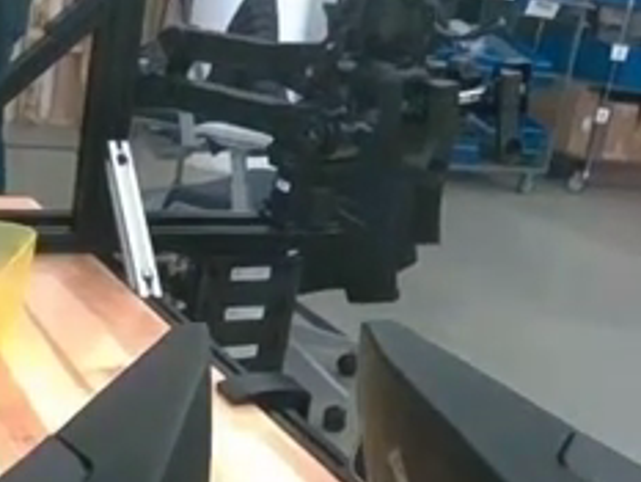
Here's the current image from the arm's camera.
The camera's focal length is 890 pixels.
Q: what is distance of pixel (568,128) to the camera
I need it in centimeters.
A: 553.8 cm.
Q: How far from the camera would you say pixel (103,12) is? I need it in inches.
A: 29.4 in.
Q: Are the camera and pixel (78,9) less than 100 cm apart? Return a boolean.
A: True
